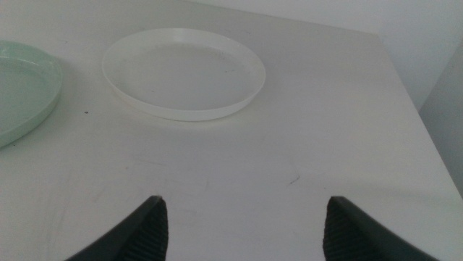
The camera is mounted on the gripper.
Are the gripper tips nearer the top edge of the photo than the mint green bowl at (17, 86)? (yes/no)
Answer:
no
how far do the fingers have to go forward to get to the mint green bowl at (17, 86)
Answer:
237 mm
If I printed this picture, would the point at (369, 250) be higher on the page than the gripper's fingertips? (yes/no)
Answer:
no
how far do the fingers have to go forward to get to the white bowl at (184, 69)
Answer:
313 mm
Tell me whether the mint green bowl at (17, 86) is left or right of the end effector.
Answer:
left
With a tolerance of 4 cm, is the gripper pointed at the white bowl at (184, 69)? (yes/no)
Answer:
no
